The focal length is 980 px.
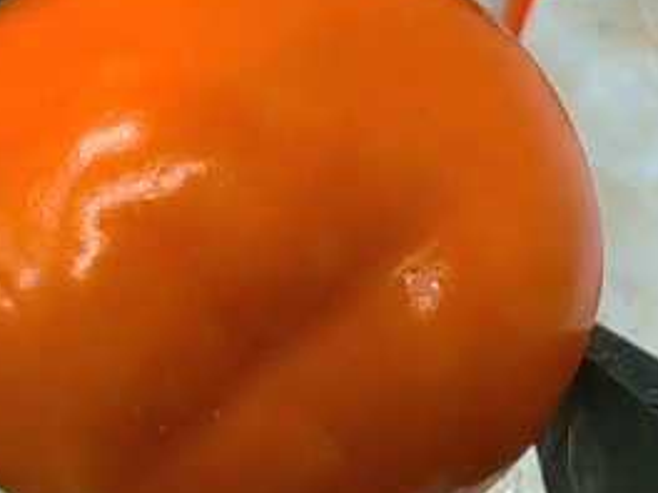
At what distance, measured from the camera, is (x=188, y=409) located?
0.093 metres

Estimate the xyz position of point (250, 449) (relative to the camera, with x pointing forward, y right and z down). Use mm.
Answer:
(95, -8, 19)

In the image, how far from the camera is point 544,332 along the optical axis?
102 millimetres

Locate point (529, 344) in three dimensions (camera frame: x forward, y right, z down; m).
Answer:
(0.101, 0.020, 0.010)

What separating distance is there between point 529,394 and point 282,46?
0.045 metres

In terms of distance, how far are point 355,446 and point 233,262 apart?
0.022 metres

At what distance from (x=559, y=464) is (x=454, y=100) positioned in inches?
2.52

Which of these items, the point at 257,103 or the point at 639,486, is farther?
the point at 639,486

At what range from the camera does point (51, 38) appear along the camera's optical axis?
0.093 meters

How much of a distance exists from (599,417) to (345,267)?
0.046m

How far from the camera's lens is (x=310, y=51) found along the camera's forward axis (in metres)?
0.092

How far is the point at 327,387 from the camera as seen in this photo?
0.094 m

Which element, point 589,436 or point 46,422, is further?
point 589,436

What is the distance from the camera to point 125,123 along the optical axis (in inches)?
3.46

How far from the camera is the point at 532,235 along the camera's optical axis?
0.098 metres

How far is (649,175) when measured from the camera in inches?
16.58

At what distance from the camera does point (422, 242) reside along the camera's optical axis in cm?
9.4

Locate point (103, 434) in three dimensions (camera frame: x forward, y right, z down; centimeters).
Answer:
(9.3, -2.1, 1.8)

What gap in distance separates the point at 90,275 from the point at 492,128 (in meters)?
0.041

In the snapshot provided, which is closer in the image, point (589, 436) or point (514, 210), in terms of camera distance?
point (514, 210)
